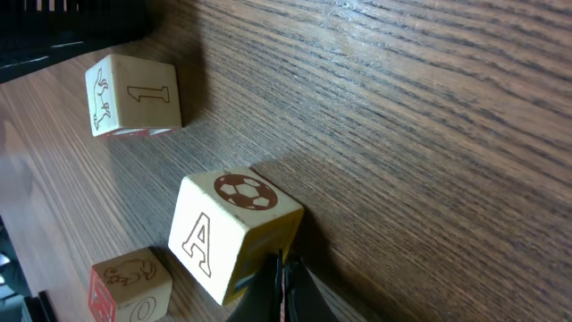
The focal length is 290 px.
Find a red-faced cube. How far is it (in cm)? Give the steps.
Pixel: (130, 286)
Endpoints: (90, 284), (172, 284)
Apparent size = 172 − 90 = 82 px
Real size ≈ 4.1 cm
Distance from the camera = focal length × real size ÷ apparent size = 290 × 4.1 ÷ 82 = 14.5 cm
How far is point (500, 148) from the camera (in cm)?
6.6
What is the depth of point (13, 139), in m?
0.35
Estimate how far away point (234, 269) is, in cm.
8.3
